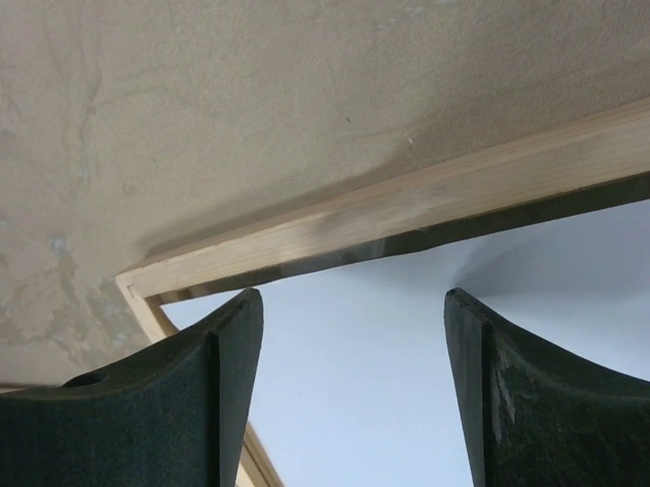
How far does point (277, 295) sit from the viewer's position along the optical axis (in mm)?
198

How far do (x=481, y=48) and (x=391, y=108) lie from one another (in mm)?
34

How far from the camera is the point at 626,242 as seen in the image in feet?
0.419

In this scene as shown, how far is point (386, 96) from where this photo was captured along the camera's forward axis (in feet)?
0.488

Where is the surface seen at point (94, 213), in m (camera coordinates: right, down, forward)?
(-0.123, -0.016, 0.247)

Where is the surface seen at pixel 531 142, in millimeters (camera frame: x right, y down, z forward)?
(60, -30, 126)

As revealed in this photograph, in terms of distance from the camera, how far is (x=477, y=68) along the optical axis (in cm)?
13.2

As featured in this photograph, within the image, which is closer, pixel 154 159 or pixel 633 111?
pixel 633 111

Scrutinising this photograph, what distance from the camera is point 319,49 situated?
0.153m

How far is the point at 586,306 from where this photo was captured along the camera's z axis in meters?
0.141

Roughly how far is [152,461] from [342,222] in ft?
0.354

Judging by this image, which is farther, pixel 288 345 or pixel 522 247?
pixel 288 345

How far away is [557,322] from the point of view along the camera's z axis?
0.484ft

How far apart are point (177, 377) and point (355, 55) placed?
11.5 centimetres

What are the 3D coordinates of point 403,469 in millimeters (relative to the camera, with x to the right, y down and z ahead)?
(40, 113, 217)

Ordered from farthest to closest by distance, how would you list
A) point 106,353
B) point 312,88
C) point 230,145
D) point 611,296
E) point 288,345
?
point 106,353
point 288,345
point 230,145
point 312,88
point 611,296

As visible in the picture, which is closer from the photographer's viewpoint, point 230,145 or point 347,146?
point 347,146

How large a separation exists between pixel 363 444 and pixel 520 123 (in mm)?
169

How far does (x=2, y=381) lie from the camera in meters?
0.403

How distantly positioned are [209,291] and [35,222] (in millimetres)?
140

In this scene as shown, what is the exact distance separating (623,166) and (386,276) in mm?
87

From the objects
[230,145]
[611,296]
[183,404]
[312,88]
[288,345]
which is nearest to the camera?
[183,404]

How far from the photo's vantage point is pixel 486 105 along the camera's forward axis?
0.444 feet
